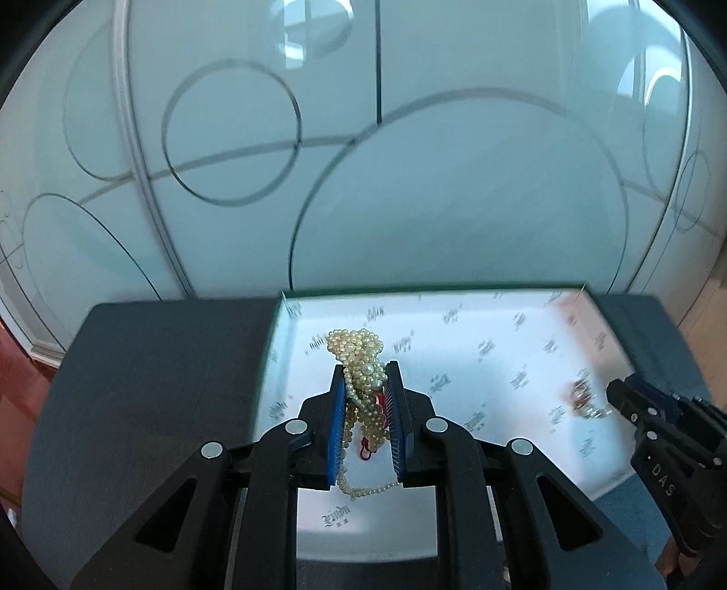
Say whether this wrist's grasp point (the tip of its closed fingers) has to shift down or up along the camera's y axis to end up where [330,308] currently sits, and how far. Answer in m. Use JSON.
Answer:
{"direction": "up", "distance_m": 0.030}

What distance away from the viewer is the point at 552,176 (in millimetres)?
227

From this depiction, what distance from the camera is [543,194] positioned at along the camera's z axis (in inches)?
9.58

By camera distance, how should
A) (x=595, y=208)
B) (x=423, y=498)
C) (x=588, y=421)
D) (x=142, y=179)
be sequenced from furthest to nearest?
1. (x=595, y=208)
2. (x=142, y=179)
3. (x=588, y=421)
4. (x=423, y=498)

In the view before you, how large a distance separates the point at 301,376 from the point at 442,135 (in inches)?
9.55

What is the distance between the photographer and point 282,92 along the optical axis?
0.179 meters

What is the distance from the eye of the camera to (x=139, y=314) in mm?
273

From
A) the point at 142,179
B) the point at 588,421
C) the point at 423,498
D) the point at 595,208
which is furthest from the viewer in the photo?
the point at 595,208

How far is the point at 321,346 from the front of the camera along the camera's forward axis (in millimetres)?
239

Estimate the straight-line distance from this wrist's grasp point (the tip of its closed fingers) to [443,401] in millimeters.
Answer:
100

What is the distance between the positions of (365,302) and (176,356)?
200 mm

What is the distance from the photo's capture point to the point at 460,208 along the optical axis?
26.2cm

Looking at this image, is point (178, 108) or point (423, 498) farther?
point (178, 108)

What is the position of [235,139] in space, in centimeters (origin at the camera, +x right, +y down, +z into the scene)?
(-12.1, -15.2, 20.4)

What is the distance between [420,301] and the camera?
0.255 metres

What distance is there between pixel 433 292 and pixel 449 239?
0.249 ft

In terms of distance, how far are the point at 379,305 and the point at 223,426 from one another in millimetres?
173

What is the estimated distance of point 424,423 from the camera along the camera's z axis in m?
0.076

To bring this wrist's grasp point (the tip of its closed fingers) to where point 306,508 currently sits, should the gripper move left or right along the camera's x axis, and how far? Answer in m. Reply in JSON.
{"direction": "left", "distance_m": 0.039}

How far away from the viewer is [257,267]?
12.13 inches

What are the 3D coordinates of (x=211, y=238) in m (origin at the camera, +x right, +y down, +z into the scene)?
(-0.176, -0.075, 0.277)

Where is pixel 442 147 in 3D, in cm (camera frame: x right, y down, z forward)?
(6.9, -14.2, 21.9)

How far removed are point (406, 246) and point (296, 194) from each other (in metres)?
0.128

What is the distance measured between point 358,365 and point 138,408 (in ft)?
0.763

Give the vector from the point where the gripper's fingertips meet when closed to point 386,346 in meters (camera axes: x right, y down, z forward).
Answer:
(0.018, 0.002, 0.108)

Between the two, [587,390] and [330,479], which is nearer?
[330,479]

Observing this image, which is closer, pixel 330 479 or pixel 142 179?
pixel 330 479
